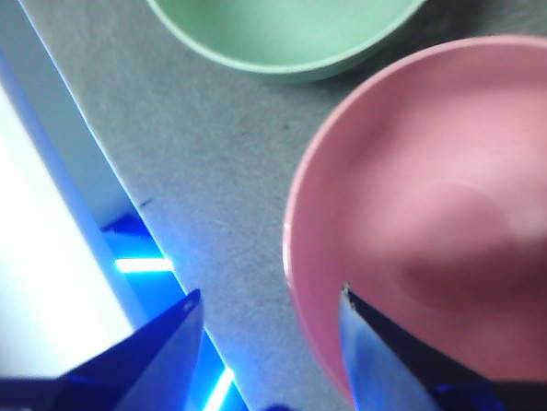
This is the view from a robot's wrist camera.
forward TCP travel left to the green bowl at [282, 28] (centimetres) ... 16
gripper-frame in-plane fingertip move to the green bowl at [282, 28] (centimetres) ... 1 to the right and 9 up
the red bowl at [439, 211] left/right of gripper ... right
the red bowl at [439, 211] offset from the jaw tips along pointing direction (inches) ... 4
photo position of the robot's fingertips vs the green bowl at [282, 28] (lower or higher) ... lower
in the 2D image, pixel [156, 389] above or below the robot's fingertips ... below
